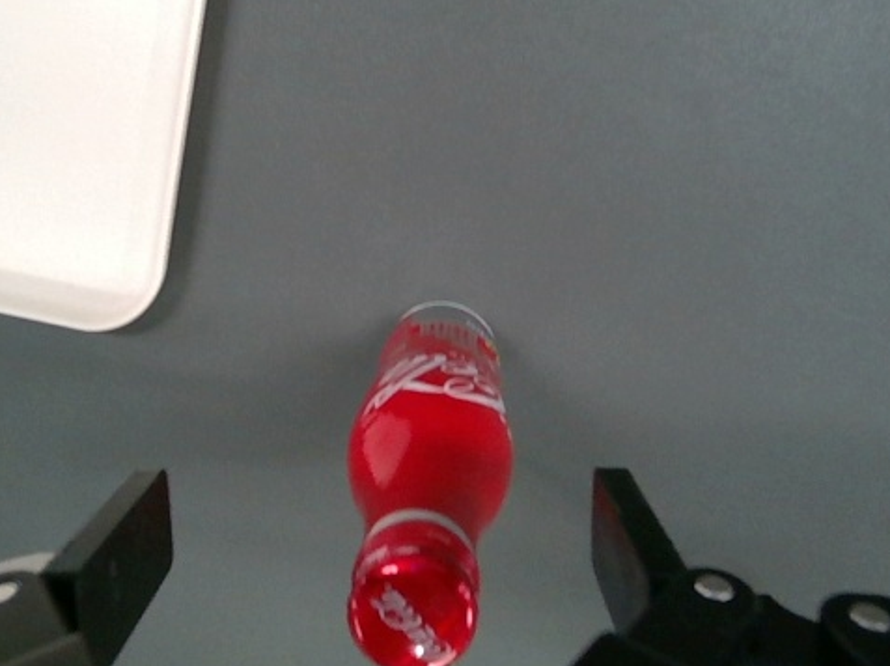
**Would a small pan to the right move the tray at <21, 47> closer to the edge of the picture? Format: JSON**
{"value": "yes"}

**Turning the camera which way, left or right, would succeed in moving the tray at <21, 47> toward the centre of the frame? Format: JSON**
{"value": "left"}

